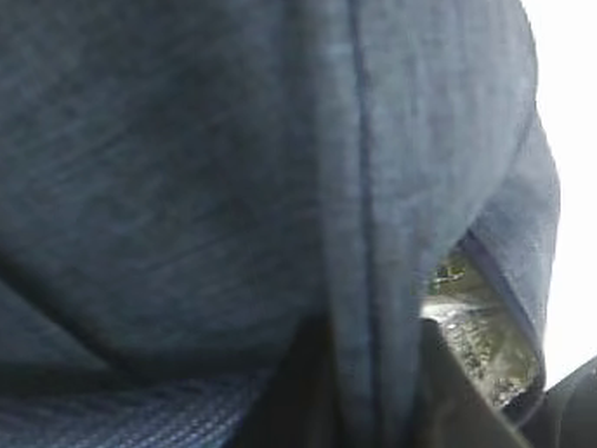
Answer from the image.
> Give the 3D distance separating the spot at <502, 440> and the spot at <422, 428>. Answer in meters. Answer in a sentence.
Measured point to point, the spot at <502, 440> and the spot at <422, 428> are 0.010 meters apart.
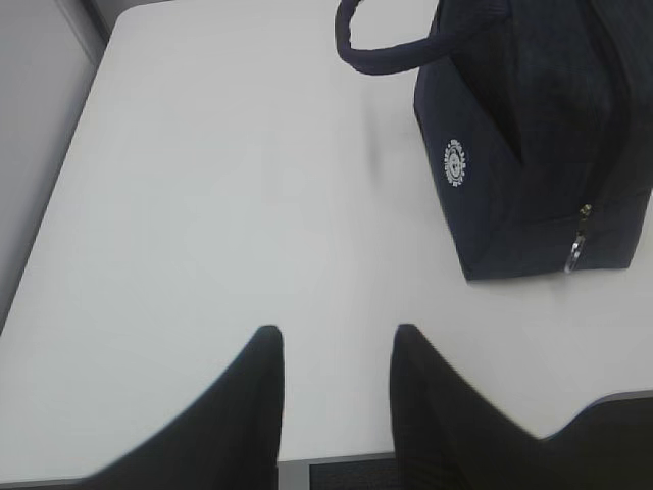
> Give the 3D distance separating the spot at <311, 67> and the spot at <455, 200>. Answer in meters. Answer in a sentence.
Measured point to point, the spot at <311, 67> and the spot at <455, 200> are 0.273 meters apart.
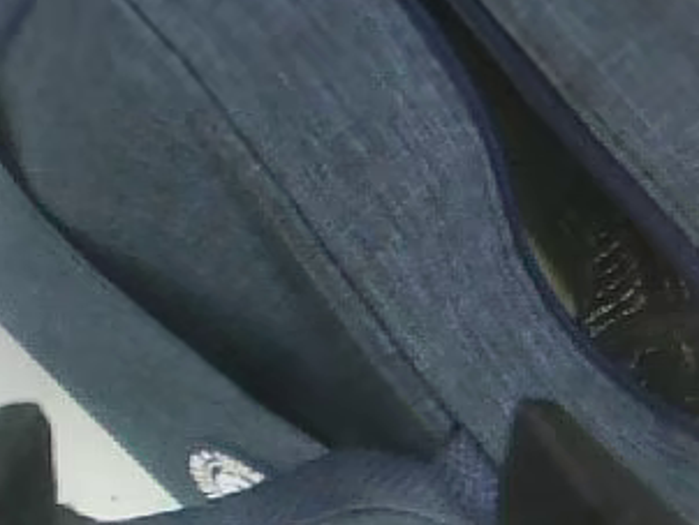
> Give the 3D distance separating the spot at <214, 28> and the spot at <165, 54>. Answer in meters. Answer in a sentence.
Measured point to point, the spot at <214, 28> and the spot at <165, 54> are 0.009 meters apart.
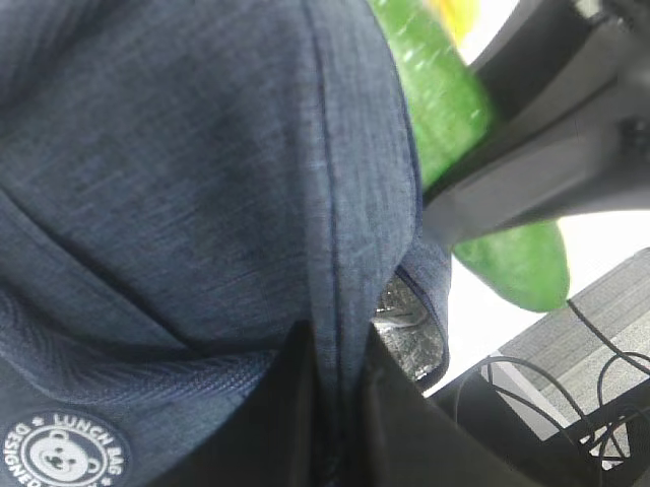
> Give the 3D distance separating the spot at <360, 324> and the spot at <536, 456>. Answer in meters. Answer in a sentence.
Measured point to point, the spot at <360, 324> and the spot at <536, 456> are 0.620 meters apart.
